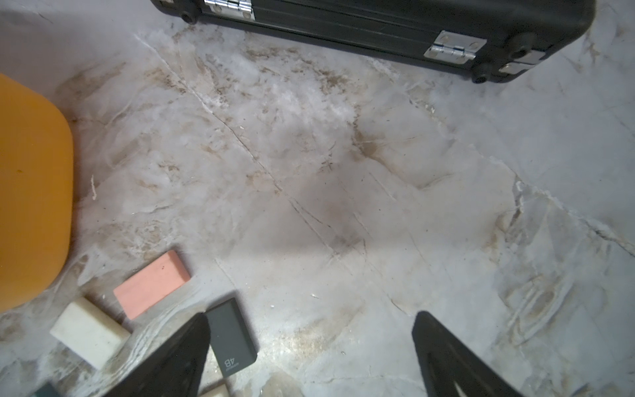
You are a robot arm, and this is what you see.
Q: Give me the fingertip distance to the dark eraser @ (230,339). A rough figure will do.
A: approximately 10 cm
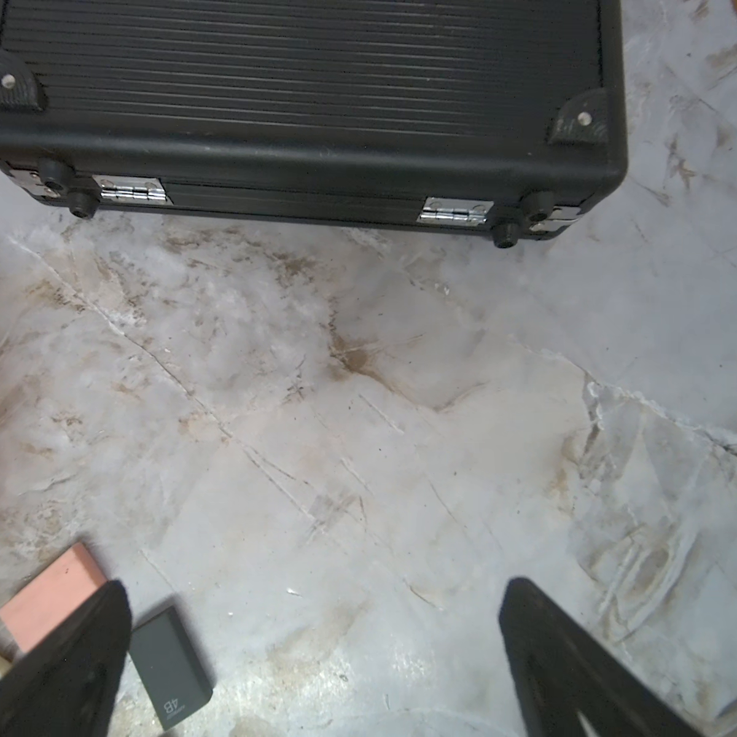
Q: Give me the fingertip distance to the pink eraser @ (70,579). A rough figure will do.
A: approximately 17 cm
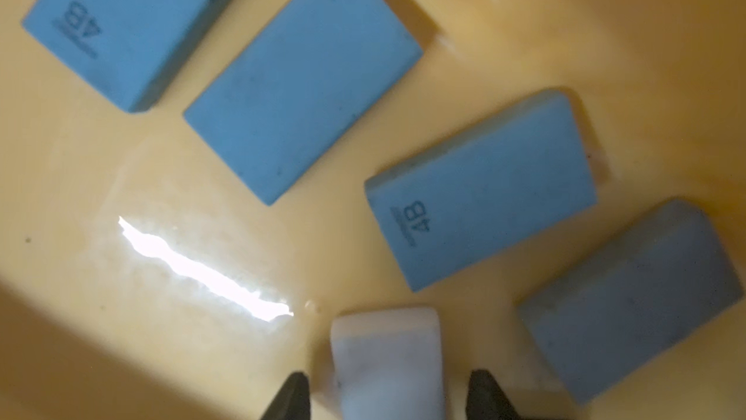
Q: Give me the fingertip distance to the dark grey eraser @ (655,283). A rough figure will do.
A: approximately 6 cm
